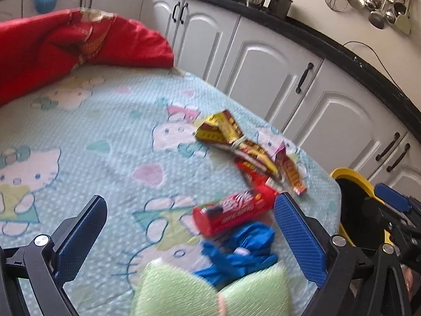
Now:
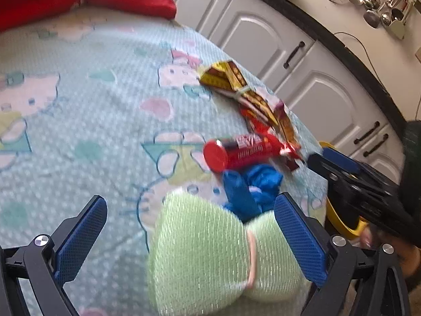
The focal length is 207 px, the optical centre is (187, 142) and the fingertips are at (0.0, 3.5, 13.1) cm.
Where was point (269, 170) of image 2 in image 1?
[259, 228]
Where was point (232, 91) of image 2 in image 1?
[228, 144]
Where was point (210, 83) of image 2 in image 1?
[206, 138]
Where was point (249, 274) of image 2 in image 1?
out of view
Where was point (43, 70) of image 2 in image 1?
[46, 144]
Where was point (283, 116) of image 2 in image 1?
[285, 159]
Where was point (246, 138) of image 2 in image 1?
[235, 198]
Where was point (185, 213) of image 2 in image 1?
[158, 282]
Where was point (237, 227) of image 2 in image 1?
[207, 295]
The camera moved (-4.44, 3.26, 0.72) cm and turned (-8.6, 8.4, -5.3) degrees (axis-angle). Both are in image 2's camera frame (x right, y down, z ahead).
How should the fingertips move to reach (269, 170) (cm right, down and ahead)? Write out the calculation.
Match in image 1: (259, 228)
Lens distortion: large, but it has little effect on this depth
Without the rotation = (259, 228) rotated by (8.6, -8.4, 5.3) degrees = (218, 195)
Parallax in x = 218 − 269 = -51 px
Pixels from centre = 218 − 187 = 31 px
Depth = (focal length × move right − pixels from centre × move ahead) / parallax = (207 × (-4.44) − 31 × 0.72) / (-51) = (-919.08 − 22.32) / (-51) = -941.4 / (-51) = 18.5 cm
Right of the camera ≈ 7.8 cm
Down from the camera ≈ 2.6 cm
From the fingertips = (right, down, depth) − fingertips = (7.8, 2.6, 18.5) − (0.0, 3.5, 13.1) = (7.8, -0.9, 5.4) cm
Would closing now pinch that exact spot? no
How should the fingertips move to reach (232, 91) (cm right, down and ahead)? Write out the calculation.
Match in image 1: (228, 144)
Lens distortion: small
Without the rotation = (228, 144) rotated by (8.6, -8.4, 5.3) degrees = (198, 115)
Parallax in x = 198 − 232 = -34 px
Pixels from centre = 198 − 187 = 11 px
Depth = (focal length × move right − pixels from centre × move ahead) / parallax = (207 × (-4.44) − 11 × 0.72) / (-34) = (-919.08 − 7.92) / (-34) = -927 / (-34) = 27.3 cm
Right of the camera ≈ 6.2 cm
Down from the camera ≈ -6.9 cm
From the fingertips = (right, down, depth) − fingertips = (6.2, -6.9, 27.3) − (0.0, 3.5, 13.1) = (6.2, -10.4, 14.2) cm
Would closing now pinch that exact spot? no
